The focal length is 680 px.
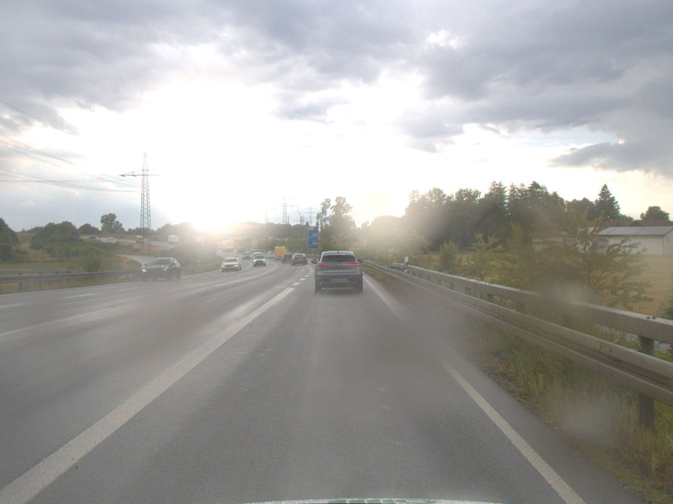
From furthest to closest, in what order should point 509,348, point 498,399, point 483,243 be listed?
1. point 483,243
2. point 509,348
3. point 498,399

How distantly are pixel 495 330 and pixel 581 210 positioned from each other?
2190 centimetres

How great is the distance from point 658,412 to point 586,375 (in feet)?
4.64

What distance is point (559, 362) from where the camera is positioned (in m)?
8.07

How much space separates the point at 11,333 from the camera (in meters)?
12.7

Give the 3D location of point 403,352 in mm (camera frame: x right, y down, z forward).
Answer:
(985, 1415, 10043)

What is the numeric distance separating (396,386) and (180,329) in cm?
675

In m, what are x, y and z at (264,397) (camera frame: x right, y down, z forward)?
(-0.74, 1.44, 7.02)

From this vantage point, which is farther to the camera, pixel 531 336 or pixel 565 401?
pixel 531 336

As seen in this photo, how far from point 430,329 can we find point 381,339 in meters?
1.71

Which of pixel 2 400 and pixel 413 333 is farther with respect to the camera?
pixel 413 333

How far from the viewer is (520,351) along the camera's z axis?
900 centimetres

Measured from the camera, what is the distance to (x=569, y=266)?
104 feet

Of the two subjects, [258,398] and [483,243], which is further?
[483,243]

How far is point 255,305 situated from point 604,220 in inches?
811

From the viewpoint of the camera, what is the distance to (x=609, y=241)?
2889cm

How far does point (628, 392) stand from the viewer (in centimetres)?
642

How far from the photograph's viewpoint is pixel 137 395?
7.03m

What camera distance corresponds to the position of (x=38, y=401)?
6845 millimetres

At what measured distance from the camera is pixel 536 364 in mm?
8666

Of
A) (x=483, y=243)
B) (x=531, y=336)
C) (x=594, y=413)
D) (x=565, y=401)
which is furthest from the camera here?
(x=483, y=243)

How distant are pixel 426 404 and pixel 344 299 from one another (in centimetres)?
1448

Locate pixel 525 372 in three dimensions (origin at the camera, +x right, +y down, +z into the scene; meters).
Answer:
(2.34, 1.42, 8.34)
